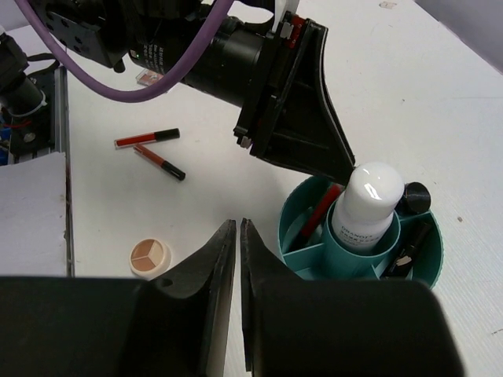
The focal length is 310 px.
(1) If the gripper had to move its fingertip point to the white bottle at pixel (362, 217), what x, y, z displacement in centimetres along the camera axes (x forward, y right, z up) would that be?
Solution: [7.2, 8.6, -0.1]
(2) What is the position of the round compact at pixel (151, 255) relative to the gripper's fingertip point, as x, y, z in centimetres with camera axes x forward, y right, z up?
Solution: [22.8, -11.7, -6.0]
